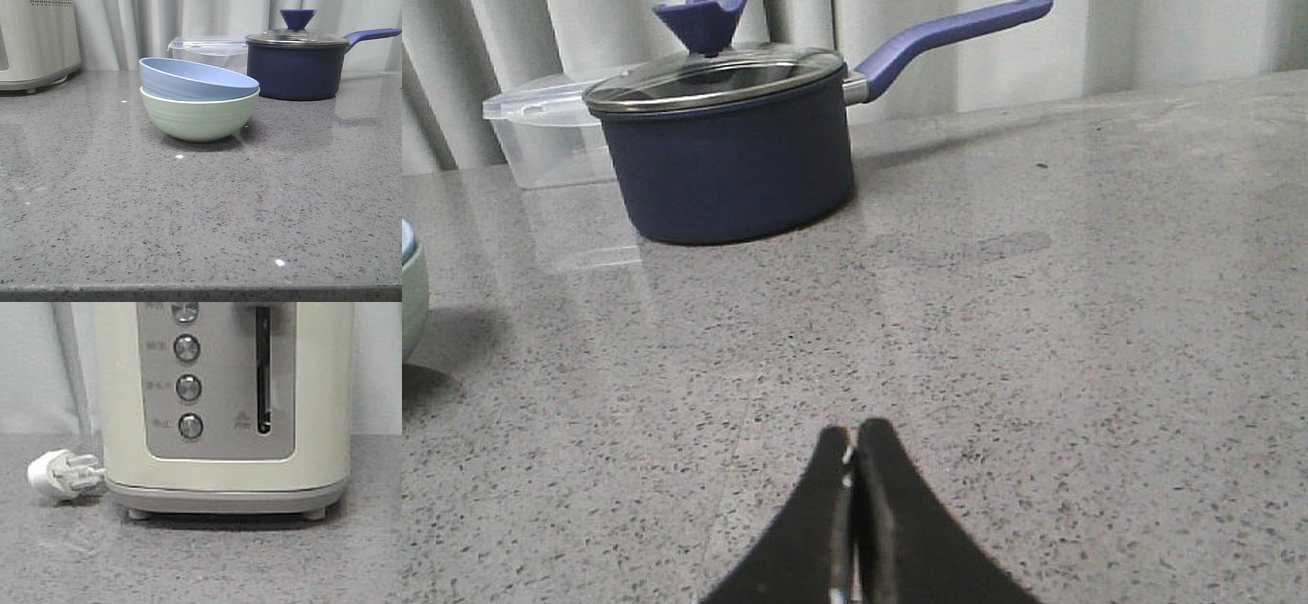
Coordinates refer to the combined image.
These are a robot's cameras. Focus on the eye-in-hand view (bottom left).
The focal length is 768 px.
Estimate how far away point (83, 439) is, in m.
0.661
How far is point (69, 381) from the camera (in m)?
0.670
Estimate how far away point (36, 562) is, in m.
0.411
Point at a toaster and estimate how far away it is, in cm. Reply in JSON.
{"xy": [216, 368], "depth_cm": 41.0}
